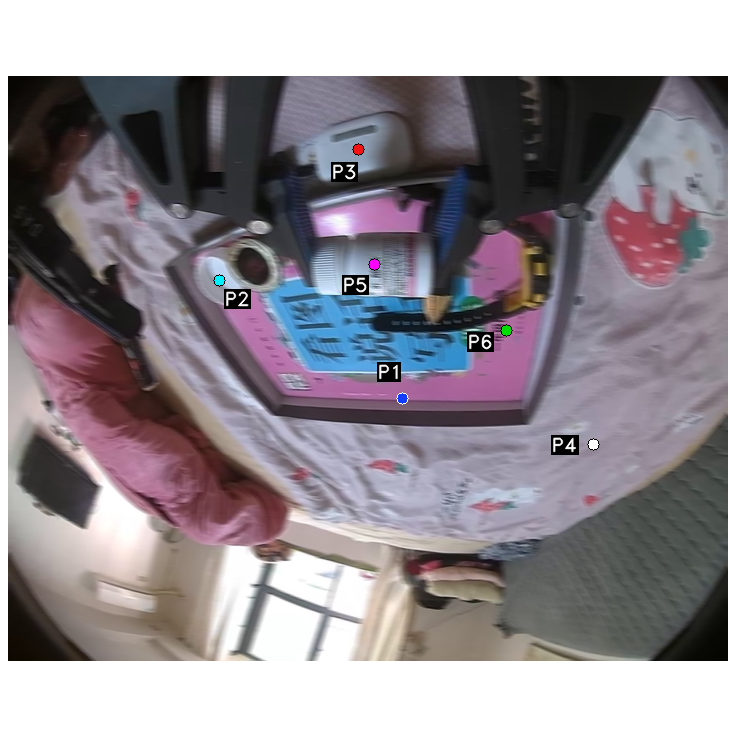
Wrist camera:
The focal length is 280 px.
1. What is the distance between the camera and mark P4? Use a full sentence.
The camera sees mark P4 at a depth of 28.2 cm.
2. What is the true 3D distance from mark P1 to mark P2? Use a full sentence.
The real-world distance between mark P1 and mark P2 is approximately 22.2 cm.
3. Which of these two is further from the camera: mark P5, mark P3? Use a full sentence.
In this photo, of mark P5 and mark P3, the more distant one is mark P3.
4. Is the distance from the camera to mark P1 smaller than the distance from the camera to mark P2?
no
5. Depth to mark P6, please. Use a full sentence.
From where the picture was taken, mark P6 is about 20.4 cm away.
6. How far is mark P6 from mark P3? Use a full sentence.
Going straight from mark P6 to mark P3 covers 17.0 cm.
